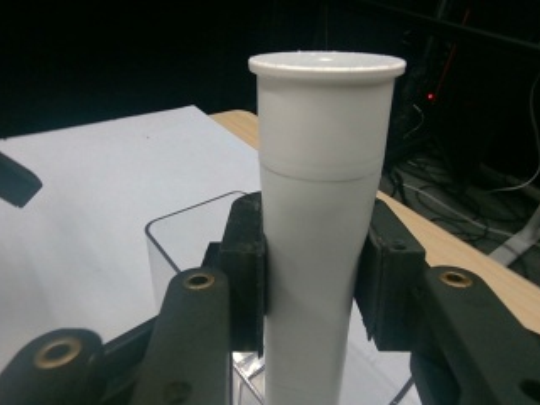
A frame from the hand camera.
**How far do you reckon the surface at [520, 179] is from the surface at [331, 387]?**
70.7 inches

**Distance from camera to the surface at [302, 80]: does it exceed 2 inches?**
yes

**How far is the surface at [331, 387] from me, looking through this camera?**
3.8 inches

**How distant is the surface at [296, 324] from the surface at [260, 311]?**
0.5 inches

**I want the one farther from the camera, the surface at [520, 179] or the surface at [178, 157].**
the surface at [520, 179]

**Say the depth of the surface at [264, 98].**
2.8 inches

